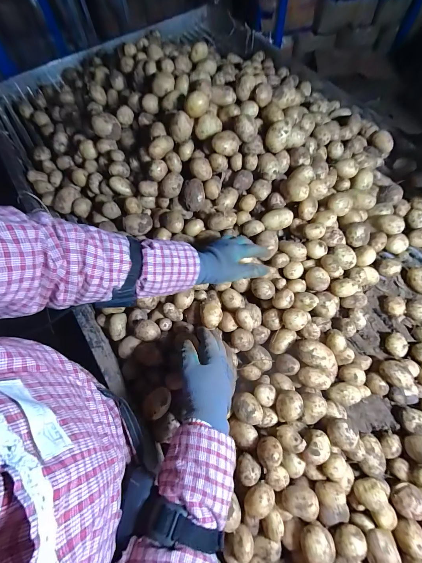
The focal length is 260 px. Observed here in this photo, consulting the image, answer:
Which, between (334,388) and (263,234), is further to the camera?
(263,234)

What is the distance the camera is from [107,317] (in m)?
0.557

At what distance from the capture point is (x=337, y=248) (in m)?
0.565

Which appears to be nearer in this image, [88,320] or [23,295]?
[23,295]

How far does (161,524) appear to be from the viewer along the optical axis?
26.2 cm

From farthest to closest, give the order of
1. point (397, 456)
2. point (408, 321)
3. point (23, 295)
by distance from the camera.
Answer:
point (408, 321) → point (397, 456) → point (23, 295)

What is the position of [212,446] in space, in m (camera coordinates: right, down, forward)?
(0.001, 0.195, 0.300)

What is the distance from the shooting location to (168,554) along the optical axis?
24.0 cm

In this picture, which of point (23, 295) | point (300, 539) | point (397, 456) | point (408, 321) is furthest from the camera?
point (408, 321)

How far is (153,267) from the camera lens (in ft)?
1.263

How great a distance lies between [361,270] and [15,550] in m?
0.608

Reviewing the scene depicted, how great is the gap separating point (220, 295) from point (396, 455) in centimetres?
41.6

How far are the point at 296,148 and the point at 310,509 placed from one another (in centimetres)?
68.1

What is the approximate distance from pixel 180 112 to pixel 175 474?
2.171 feet

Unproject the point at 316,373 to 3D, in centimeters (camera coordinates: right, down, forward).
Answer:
(18.9, 16.8, 46.9)

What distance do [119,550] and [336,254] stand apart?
0.581 m

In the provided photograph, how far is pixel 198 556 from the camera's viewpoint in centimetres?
24.6

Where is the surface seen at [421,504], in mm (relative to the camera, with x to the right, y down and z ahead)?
(323, 343, 394)

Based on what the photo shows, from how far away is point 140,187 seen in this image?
62.7 centimetres

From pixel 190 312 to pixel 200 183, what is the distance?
295 millimetres

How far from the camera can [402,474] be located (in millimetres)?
428

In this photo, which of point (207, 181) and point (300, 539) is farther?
point (207, 181)

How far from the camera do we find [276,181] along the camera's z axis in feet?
1.941
